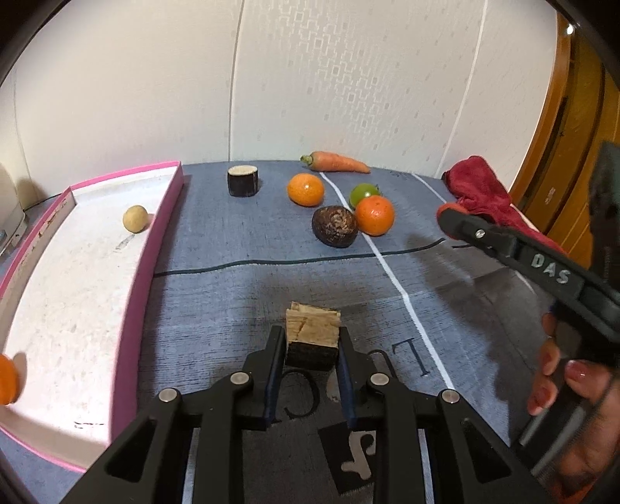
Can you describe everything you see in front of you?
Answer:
I see a blue-grey cloth with a carrot, orange round fruits, a green fruit, a dark brown wrinkled round item and a short dark cylinder with a pale top. On the left is a white tray with pink edges holding a small beige ball and part of an orange item, and on the right are a red cloth and a hand holding a black device marked 'DAS'. A small block is between my gripper's jaws, and a pale padded panel stands at the back.
How far from the camera would you say the point at (x=217, y=248) is? Give it in mm. Reply in plain English.
Answer:
Looks like 183mm.
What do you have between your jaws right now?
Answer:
A small block with a light, wood-like top and dark sides is between my jaws.
Is it point (x=476, y=152) or point (x=257, y=256) that's farther from the camera? Reply in plain English.
Answer:
Point (x=476, y=152) is more distant.
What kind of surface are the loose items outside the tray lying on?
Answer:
They are lying on a blue-grey fabric with white and dark lines.
Which one is deeper in the image, the small pale round fruit at (x=135, y=218) or the pink-edged tray at (x=135, y=279)? Reply in plain English.
Answer:
The small pale round fruit is farther.
